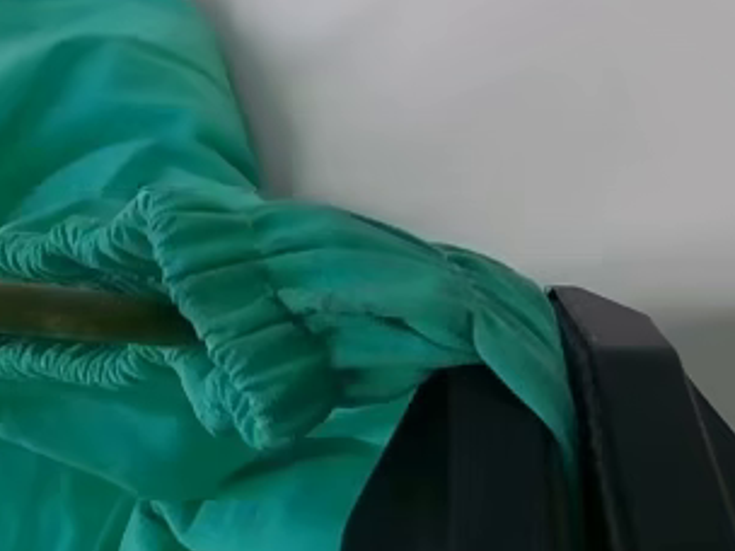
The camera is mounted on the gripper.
Which is farther out, the point at (550, 445) or the point at (10, 42)?
(1) the point at (550, 445) (2) the point at (10, 42)
(2)
Which is farther out, the point at (117, 122) or the point at (337, 395)?
(1) the point at (337, 395) (2) the point at (117, 122)
(2)
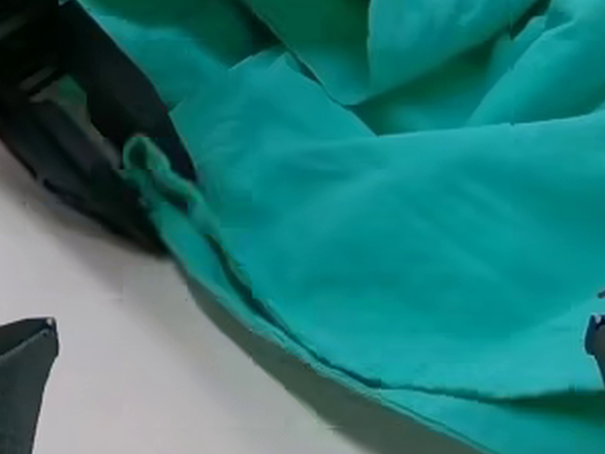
Which is farther out, the point at (341, 178) or the point at (476, 95)?
(1) the point at (476, 95) (2) the point at (341, 178)
(1)
